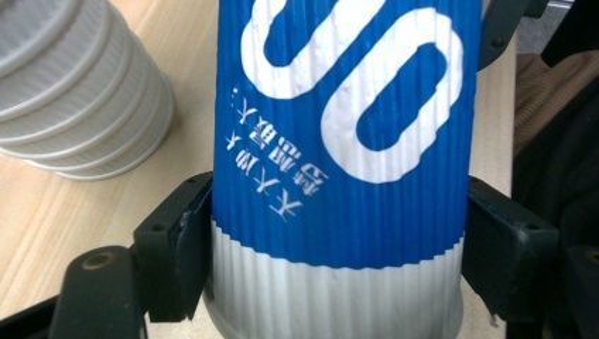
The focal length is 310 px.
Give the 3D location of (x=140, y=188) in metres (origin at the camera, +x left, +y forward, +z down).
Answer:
(0.082, 0.157, 0.010)

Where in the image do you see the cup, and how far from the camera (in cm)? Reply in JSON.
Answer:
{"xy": [339, 170], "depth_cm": 5.2}

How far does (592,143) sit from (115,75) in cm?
25.9

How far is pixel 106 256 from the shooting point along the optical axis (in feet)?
0.213

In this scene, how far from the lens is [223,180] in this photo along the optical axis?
62mm

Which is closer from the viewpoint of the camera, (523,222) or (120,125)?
(523,222)

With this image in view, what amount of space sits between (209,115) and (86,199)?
0.250ft

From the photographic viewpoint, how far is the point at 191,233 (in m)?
0.073

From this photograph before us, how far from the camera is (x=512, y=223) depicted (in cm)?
6.1

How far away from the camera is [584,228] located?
0.566 feet

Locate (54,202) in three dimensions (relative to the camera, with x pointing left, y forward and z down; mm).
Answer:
(126, 156, 17)

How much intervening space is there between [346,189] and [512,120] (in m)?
0.159

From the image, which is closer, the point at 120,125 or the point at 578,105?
the point at 120,125

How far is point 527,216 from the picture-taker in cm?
6.2

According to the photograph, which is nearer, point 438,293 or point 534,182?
point 438,293

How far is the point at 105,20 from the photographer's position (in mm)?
113

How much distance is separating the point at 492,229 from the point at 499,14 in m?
0.060

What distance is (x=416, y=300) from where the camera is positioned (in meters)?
0.057
